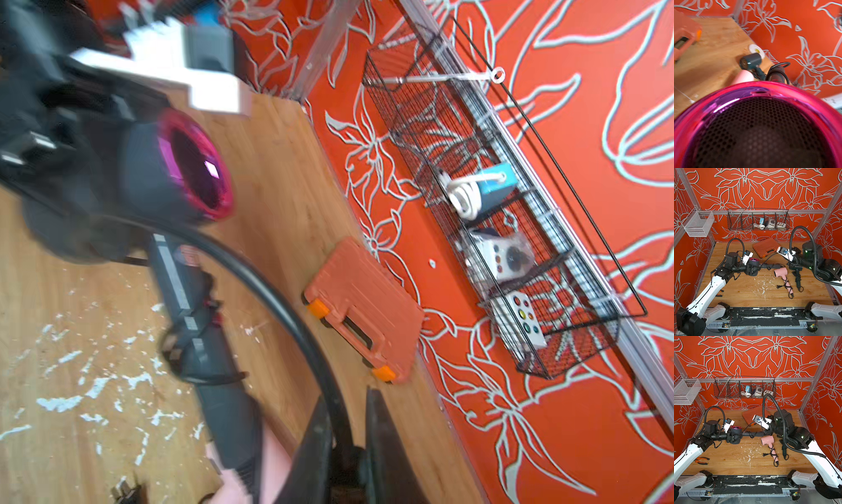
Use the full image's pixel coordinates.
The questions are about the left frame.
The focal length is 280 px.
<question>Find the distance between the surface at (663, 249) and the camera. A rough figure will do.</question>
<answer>Somewhere near 16 inches.</answer>
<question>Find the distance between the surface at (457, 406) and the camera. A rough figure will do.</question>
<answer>Somewhere near 26 inches.</answer>
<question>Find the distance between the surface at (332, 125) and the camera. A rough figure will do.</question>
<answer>Somewhere near 32 inches.</answer>
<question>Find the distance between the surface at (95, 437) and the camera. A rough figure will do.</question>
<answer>Somewhere near 14 inches.</answer>
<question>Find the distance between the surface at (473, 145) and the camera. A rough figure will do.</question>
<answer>Somewhere near 22 inches.</answer>
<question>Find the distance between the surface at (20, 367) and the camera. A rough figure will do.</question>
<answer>Somewhere near 15 inches.</answer>
